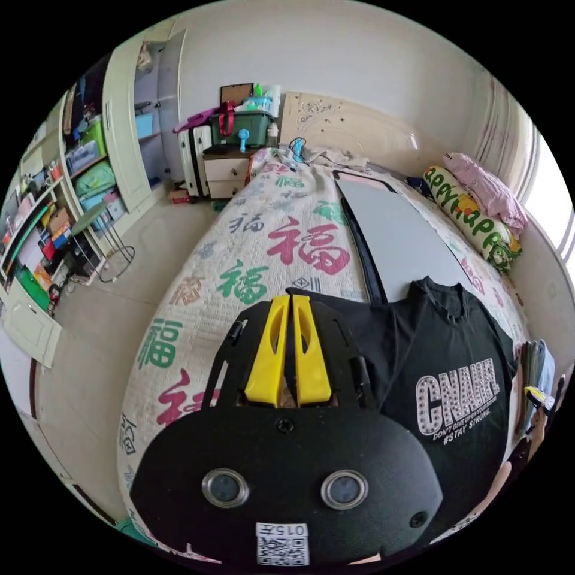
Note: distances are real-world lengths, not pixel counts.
Query: How distant is the spot at pixel (256, 148) from the spot at pixel (408, 293)? Tell me briefly.
Result: 2.37 m or so.
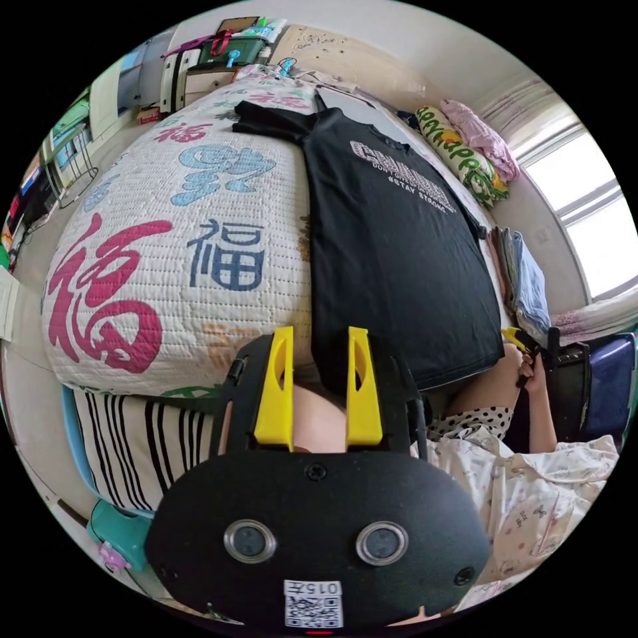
Query: How distant is the spot at pixel (284, 315) from the spot at pixel (401, 220)? Tell me briefly.
Result: 0.41 m or so.
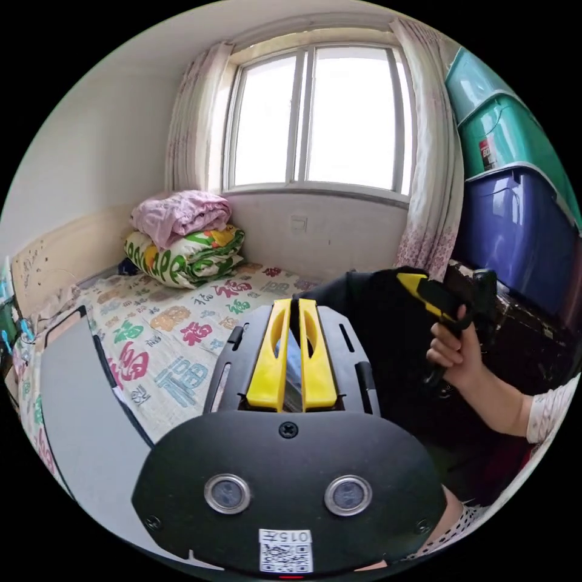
Query: How distant is the spot at pixel (217, 311) from the spot at pixel (406, 259)? Tell me briefly.
Result: 1.37 m or so.
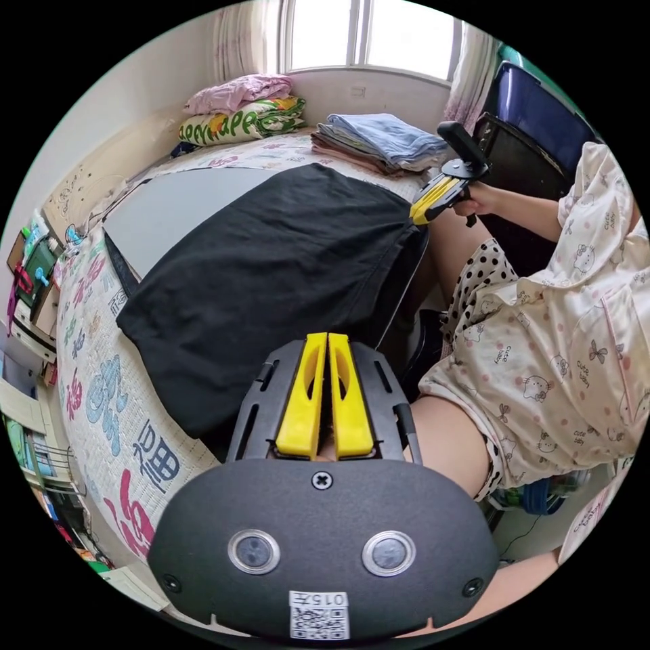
Query: How distant is the spot at pixel (244, 360) from the spot at pixel (248, 324)? Tell me briefly.
Result: 0.07 m or so.
